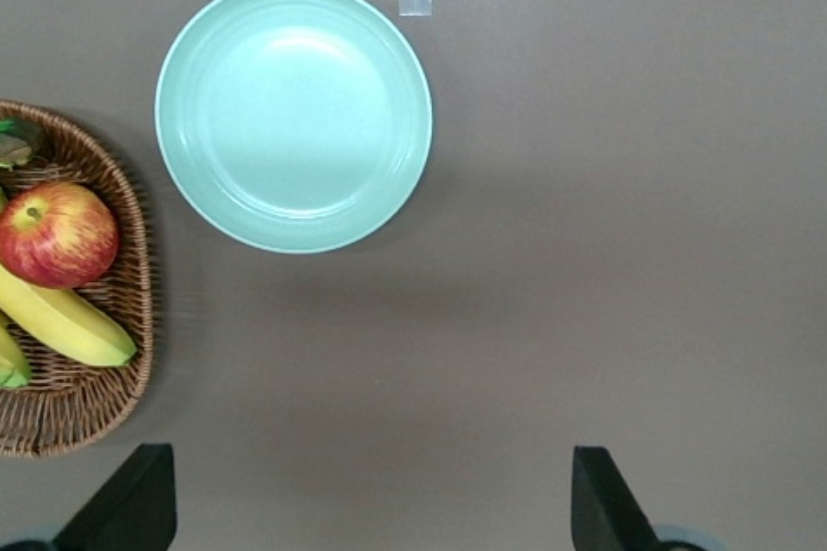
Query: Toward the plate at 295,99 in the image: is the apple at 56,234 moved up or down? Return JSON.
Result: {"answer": "up"}
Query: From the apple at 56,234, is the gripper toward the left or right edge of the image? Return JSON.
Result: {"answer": "right"}
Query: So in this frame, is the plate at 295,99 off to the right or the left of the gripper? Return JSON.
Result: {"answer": "left"}
